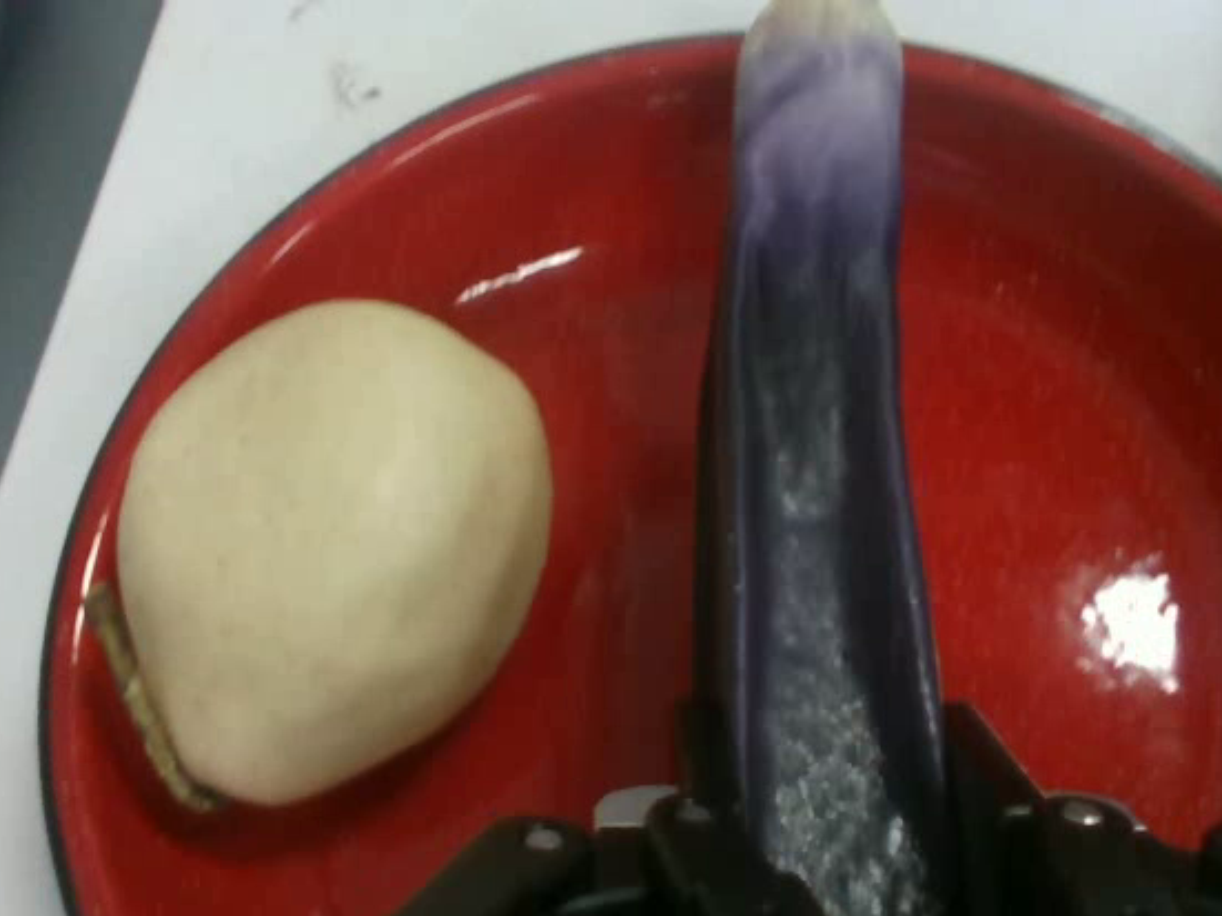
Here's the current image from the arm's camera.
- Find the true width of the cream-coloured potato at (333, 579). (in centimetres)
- Close to 8.4 cm.
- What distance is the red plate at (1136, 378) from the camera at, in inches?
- Estimated at 10.3 in.
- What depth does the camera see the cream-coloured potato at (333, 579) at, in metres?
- The cream-coloured potato at (333, 579) sits about 0.211 m away.
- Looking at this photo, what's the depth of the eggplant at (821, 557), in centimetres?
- 18.6 cm, roughly.
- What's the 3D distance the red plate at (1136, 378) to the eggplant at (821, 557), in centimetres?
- About 11.1 cm, straight-line.
